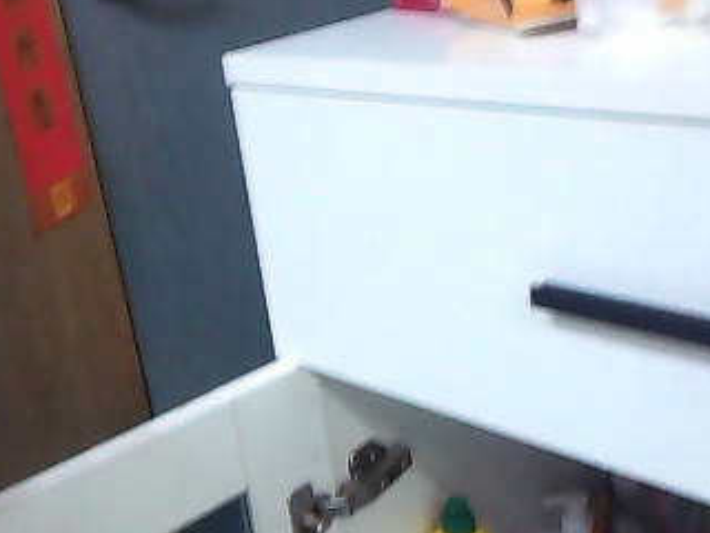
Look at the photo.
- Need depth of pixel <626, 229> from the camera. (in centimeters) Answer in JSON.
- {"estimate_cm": 46.7}
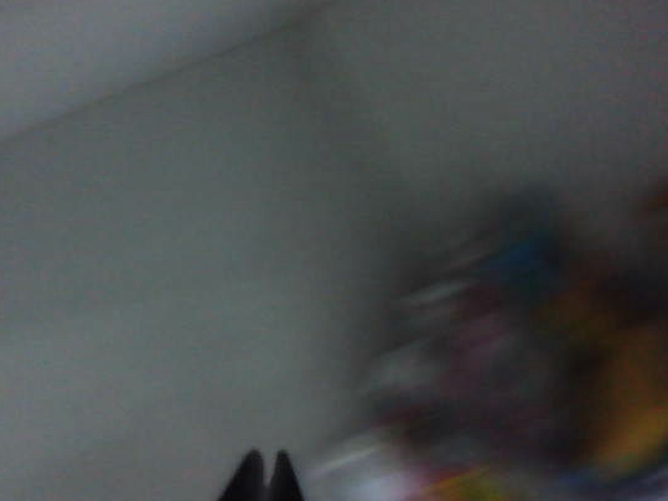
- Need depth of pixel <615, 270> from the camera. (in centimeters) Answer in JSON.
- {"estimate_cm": 49.3}
